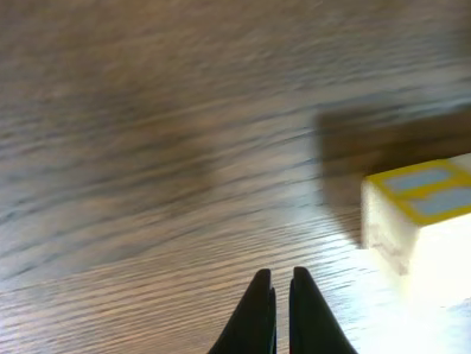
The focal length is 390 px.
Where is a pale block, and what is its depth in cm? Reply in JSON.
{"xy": [433, 212], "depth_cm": 10.0}
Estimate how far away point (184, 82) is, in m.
0.10
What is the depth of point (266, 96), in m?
0.10
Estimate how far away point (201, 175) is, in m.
0.11
